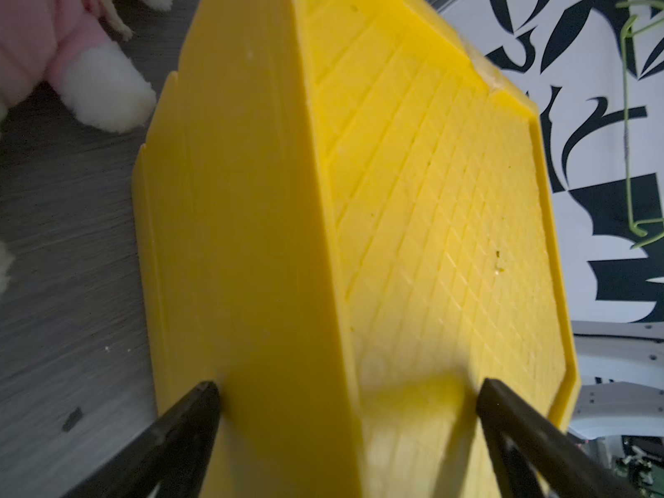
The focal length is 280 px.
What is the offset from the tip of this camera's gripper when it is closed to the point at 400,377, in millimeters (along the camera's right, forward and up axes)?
(15, -20, 14)

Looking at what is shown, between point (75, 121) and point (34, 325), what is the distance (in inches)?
5.13

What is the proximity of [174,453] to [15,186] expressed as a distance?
20.6 cm

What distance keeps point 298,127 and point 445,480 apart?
10.2cm

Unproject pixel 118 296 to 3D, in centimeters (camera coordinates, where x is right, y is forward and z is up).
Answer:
(-15.4, 21.1, -3.2)

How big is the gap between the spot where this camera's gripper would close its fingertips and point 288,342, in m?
0.04

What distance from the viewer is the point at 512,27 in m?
0.56

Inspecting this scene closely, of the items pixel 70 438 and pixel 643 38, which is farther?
pixel 643 38

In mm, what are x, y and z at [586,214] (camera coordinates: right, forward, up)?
(575, 599, 74)

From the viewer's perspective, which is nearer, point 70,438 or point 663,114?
point 70,438

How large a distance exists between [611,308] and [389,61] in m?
0.87

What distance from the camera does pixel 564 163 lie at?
1.942 ft

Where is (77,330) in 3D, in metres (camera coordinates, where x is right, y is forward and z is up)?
(-0.169, 0.196, -0.051)

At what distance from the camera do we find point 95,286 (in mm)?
203

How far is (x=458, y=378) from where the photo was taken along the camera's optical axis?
3.73 inches

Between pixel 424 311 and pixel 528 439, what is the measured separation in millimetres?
38

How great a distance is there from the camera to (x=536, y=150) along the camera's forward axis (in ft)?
0.58

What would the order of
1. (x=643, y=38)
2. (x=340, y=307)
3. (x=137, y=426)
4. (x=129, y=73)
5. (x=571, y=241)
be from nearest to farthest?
(x=340, y=307) → (x=129, y=73) → (x=137, y=426) → (x=643, y=38) → (x=571, y=241)

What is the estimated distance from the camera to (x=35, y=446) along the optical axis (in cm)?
18.1

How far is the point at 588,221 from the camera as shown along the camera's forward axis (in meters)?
0.60

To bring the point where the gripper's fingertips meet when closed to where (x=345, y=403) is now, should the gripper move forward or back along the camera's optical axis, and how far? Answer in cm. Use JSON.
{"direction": "back", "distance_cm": 3.6}

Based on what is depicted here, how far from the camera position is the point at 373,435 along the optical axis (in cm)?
6.8

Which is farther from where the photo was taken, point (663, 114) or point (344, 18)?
point (663, 114)

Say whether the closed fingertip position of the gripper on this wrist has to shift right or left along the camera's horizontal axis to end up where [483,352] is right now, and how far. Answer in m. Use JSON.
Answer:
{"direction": "right", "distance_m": 0.055}

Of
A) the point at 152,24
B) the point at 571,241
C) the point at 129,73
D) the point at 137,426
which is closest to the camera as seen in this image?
the point at 129,73

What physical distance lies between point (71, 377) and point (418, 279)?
234 millimetres

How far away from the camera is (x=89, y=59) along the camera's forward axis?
0.17 meters
